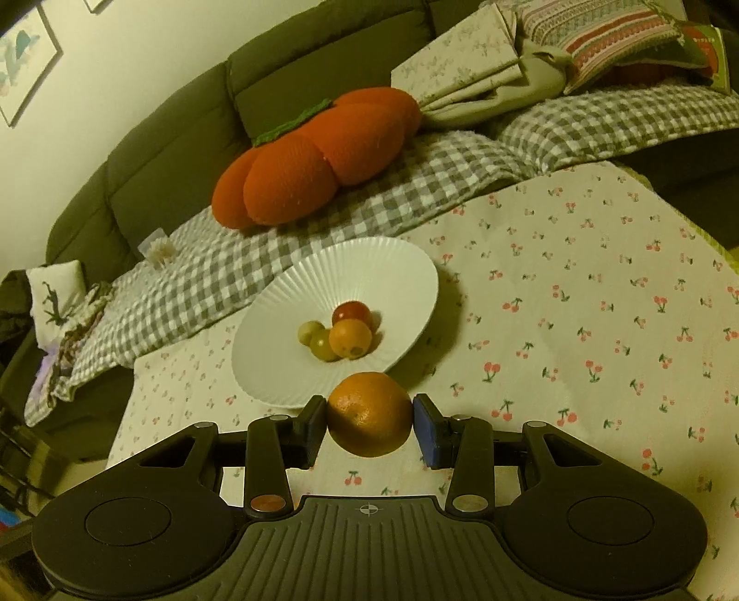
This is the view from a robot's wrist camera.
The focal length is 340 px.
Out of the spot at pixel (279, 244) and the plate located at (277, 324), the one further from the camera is the spot at pixel (279, 244).
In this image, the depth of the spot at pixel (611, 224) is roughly 0.268 meters.
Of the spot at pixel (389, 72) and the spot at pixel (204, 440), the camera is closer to the spot at pixel (204, 440).
